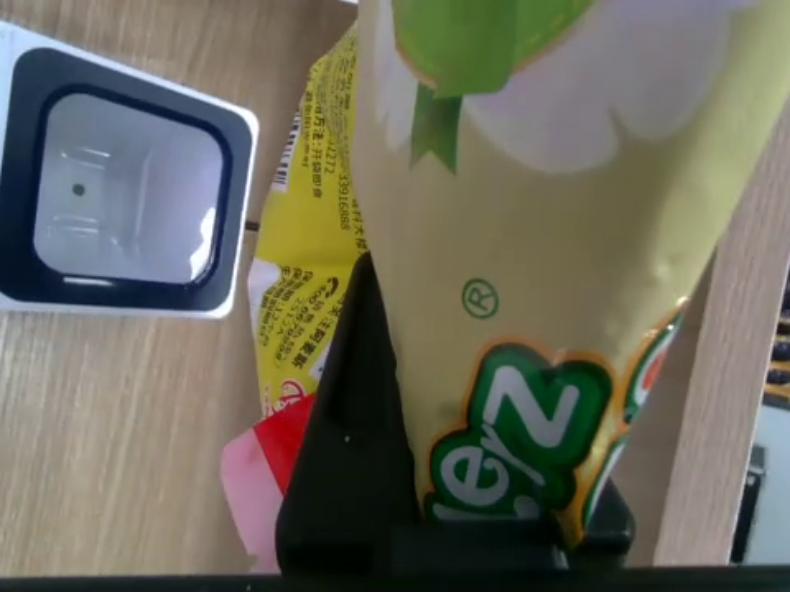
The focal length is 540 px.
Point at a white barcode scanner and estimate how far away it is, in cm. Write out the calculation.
Location: (74, 163)
Endpoints: (59, 310), (86, 53)
Span in pixels = √((86 - 59)² + (310 - 53)²) = 258 px
Actual span ≈ 8.4 cm
Depth = focal length · actual span / span in pixels = 540 · 8.4 / 258 = 17.6 cm
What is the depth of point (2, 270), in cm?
16.7
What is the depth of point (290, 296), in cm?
11.5
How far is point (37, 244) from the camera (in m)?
0.171
